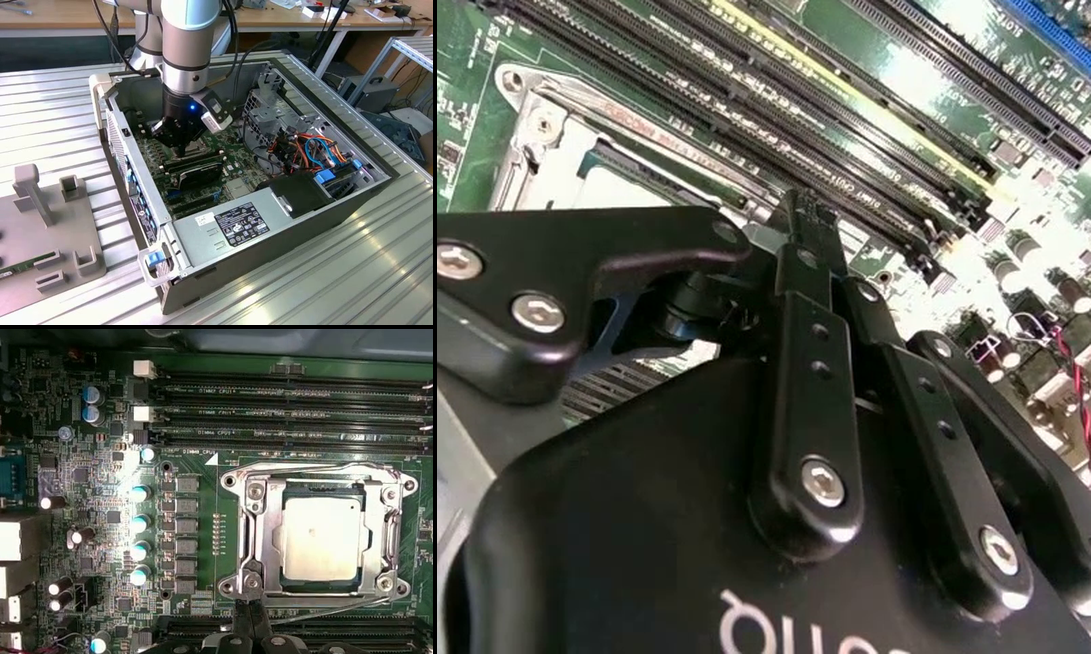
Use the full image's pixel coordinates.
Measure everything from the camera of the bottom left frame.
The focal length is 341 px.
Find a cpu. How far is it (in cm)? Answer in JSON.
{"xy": [321, 539], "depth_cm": 17.2}
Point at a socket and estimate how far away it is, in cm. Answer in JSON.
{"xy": [255, 548], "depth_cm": 17.5}
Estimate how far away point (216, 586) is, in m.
0.181
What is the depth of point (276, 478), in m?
0.171
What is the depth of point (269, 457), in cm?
17.5
